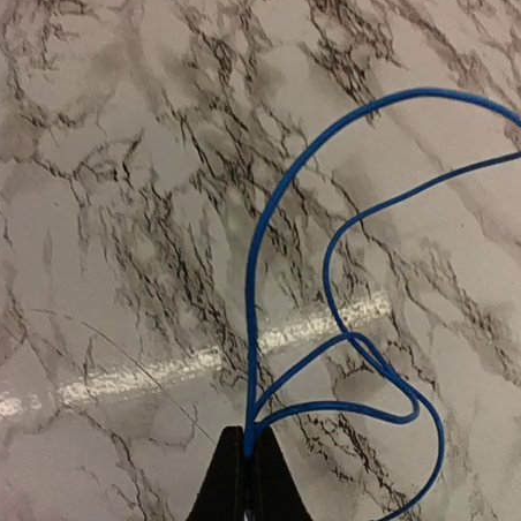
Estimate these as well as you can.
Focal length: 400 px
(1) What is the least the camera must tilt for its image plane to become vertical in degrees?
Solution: 77 deg
